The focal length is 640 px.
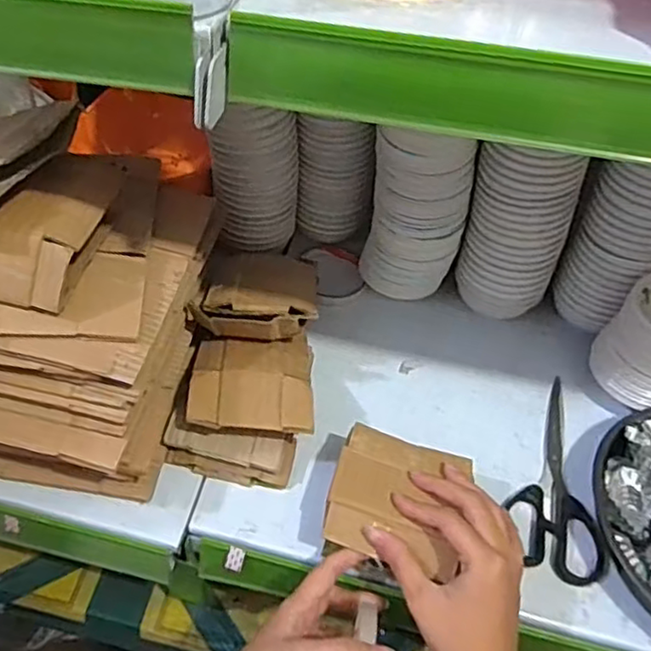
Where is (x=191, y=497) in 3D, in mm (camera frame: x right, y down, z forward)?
(-111, 138, 523)

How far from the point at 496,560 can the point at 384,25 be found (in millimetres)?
326

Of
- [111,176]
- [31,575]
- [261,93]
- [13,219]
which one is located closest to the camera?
[261,93]

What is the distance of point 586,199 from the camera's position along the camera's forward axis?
1.973 ft

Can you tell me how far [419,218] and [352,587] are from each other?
322 mm

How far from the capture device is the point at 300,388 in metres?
0.527

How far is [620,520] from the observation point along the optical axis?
529 mm

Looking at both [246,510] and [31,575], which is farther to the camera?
[31,575]

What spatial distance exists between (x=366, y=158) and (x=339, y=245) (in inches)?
4.82

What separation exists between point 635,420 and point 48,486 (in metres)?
0.496

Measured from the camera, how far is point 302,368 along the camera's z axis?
539 mm

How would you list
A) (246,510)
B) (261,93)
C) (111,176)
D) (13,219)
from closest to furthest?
(261,93), (13,219), (111,176), (246,510)

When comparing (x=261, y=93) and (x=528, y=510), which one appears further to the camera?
(x=528, y=510)

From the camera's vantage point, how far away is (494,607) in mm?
423

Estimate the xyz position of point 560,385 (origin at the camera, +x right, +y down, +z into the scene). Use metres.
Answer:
(0.219, 0.054, 0.639)

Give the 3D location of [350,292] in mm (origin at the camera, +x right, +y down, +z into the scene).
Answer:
(23, -37, 683)

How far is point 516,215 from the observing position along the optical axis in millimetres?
594

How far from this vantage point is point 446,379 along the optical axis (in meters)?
0.636

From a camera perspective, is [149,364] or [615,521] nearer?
[149,364]

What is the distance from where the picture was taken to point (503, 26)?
1.077 feet

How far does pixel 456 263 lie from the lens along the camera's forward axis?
671 mm

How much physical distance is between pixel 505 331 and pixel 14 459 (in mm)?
475

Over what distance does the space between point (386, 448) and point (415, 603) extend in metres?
0.118
